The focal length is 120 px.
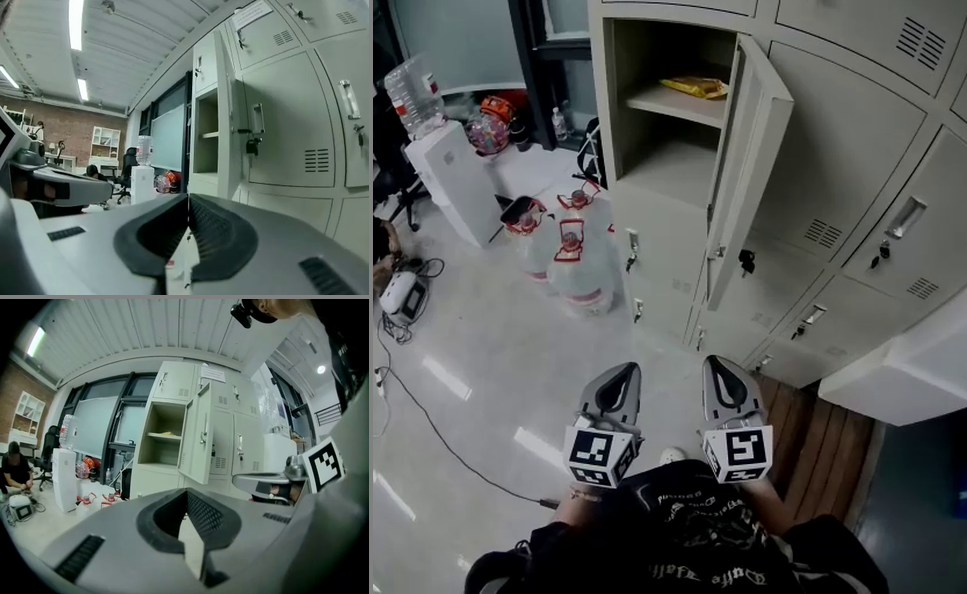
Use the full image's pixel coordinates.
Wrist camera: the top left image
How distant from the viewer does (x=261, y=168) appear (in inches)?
13.13

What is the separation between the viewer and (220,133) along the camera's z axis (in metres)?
0.202

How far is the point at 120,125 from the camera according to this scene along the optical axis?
165.53 inches

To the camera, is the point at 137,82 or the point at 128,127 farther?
the point at 128,127

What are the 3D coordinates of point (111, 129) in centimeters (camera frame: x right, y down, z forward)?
(-279.2, -65.0, 403.1)

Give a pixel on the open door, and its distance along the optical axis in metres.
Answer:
(224,121), 0.198 metres

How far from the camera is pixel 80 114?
11.200 ft

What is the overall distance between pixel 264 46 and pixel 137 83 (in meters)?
3.180

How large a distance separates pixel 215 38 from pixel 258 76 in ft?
0.760

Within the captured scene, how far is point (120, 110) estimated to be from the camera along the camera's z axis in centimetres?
417.1

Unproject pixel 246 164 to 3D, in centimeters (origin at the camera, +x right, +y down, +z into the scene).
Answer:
(21.6, 6.4, 37.8)

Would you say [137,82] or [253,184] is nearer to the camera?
[253,184]

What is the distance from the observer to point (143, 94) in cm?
294.5

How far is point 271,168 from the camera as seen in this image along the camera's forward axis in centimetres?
30.9

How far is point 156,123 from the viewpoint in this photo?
2.998 meters

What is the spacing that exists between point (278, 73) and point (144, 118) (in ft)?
12.806

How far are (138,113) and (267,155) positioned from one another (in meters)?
4.157

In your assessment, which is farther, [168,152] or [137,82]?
[137,82]
